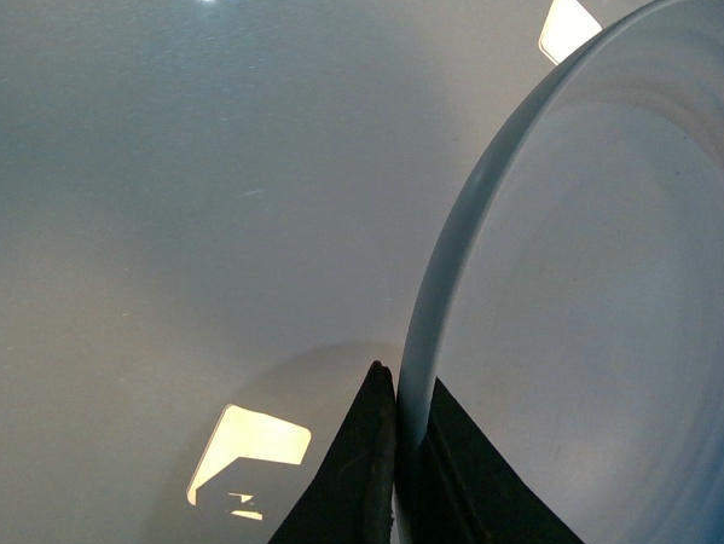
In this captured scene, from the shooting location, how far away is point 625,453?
0.542ft

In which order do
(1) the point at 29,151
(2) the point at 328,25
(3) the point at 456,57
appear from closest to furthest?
(1) the point at 29,151
(2) the point at 328,25
(3) the point at 456,57

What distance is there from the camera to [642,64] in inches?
5.08

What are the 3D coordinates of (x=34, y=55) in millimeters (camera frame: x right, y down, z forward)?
(-141, -94, 205)

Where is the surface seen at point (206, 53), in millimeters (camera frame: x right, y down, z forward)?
(-79, -110, 241)

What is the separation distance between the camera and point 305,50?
0.268m

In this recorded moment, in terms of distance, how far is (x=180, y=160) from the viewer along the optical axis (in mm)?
231

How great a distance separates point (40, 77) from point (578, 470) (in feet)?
0.853

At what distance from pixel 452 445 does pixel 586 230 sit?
0.088 m

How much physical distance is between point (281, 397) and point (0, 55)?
0.197 meters

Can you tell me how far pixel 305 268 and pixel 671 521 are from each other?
192 millimetres

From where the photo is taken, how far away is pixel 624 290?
0.493 feet

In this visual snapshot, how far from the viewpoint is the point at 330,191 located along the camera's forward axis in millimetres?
269

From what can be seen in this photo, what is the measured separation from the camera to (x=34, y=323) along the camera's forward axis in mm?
201

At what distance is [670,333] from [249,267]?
18.3 centimetres

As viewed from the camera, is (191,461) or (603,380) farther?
(191,461)

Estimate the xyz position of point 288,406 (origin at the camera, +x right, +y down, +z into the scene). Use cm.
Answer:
(-3.8, 7.0, 25.0)

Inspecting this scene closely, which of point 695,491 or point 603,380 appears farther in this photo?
point 695,491

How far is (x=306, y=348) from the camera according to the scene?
0.256 meters

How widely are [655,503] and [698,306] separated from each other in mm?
75

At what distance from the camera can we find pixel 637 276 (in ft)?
0.504

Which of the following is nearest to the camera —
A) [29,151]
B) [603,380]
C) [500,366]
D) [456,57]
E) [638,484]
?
[500,366]

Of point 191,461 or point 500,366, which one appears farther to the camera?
point 191,461
